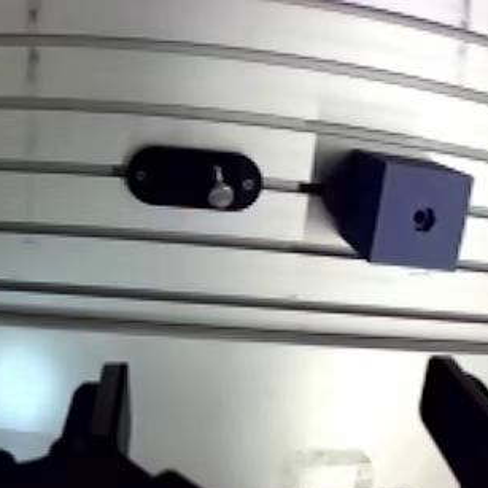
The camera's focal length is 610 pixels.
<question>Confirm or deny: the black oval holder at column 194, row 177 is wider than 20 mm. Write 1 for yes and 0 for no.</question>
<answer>1</answer>
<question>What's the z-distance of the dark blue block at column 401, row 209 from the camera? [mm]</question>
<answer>It's about 411 mm away.</answer>
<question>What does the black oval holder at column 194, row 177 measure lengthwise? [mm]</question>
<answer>Estimated 108 mm.</answer>
